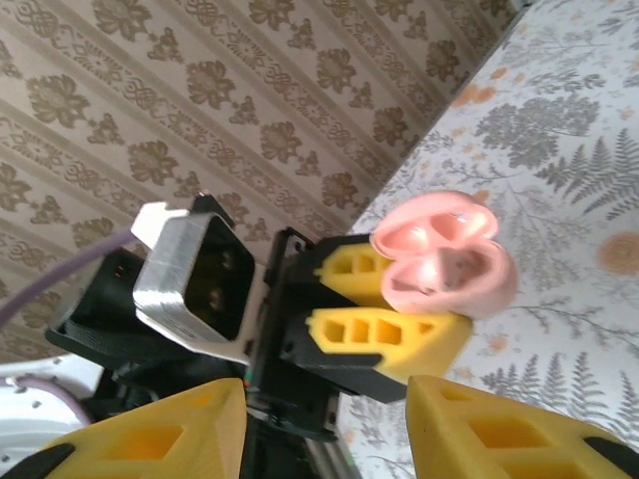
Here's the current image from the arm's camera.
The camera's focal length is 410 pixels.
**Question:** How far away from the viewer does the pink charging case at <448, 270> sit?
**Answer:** 0.145 meters

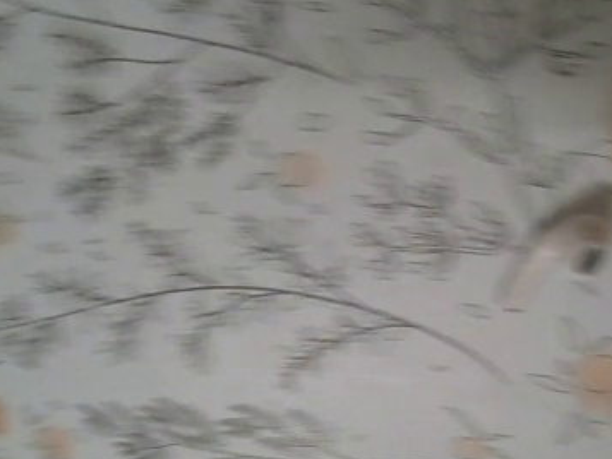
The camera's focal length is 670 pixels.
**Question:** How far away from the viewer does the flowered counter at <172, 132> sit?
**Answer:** 0.181 meters

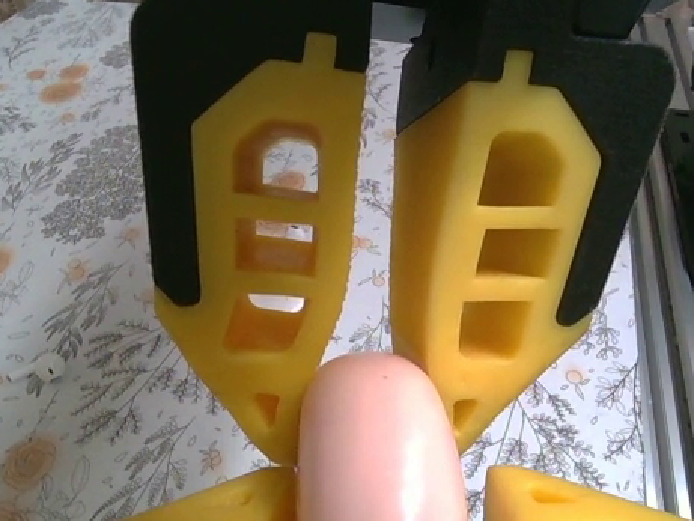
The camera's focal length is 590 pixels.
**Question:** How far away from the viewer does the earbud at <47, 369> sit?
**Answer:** 0.354 meters

